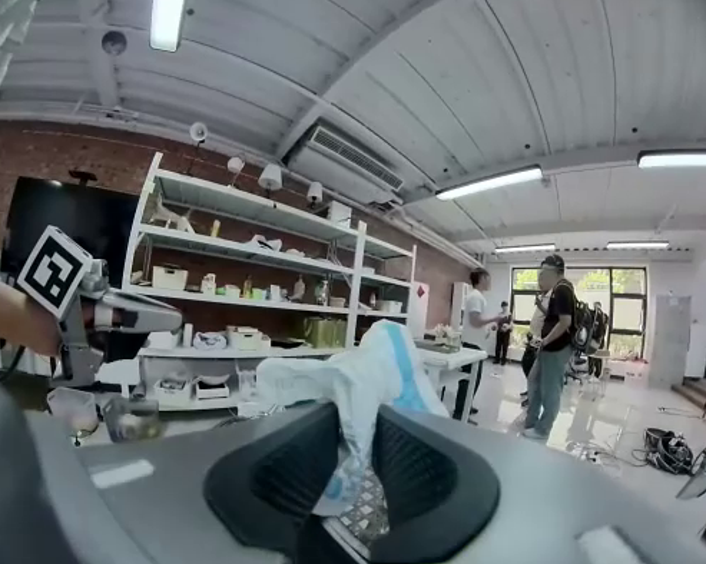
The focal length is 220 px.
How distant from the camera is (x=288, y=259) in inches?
72.90

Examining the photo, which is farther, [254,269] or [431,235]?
[431,235]

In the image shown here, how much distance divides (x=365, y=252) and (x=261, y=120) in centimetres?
210.2

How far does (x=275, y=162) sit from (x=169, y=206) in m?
1.23

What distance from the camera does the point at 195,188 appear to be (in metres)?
1.44

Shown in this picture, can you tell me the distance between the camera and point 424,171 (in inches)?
101.80

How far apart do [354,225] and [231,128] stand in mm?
2000

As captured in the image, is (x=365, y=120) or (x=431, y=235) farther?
(x=431, y=235)

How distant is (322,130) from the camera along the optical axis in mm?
1851

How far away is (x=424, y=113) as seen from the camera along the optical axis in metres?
1.71

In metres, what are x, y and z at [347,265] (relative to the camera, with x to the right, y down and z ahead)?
(-0.079, -0.230, 2.980)

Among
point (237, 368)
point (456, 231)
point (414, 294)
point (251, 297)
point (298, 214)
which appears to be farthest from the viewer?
point (456, 231)

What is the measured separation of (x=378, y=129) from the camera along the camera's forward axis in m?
2.02

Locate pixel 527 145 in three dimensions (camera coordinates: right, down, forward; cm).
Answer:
(178.3, -146.0, 167.3)

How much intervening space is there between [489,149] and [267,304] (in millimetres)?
2733

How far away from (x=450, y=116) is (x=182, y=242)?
102.87 inches

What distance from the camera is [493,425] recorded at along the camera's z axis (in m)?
1.63

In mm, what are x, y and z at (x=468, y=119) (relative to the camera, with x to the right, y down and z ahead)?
(1067, -1550, 1636)

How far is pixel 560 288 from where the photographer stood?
147.7 centimetres

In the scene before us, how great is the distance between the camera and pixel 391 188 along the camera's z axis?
2626mm

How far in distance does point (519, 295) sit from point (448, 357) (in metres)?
4.71

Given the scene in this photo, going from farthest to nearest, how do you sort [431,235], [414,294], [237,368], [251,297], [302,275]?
[431,235]
[414,294]
[302,275]
[251,297]
[237,368]

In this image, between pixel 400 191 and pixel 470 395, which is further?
pixel 400 191
